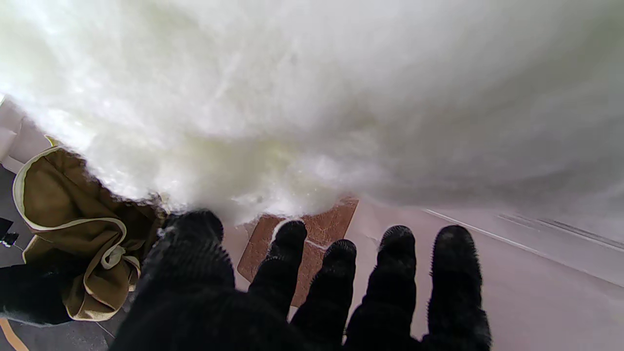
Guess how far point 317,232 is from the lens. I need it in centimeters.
47.1 centimeters
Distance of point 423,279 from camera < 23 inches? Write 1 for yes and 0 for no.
1
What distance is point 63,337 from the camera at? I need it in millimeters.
547 millimeters
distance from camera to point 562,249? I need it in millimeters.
384 millimeters
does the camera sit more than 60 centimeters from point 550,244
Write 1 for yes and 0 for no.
0
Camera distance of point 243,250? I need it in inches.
19.8 inches
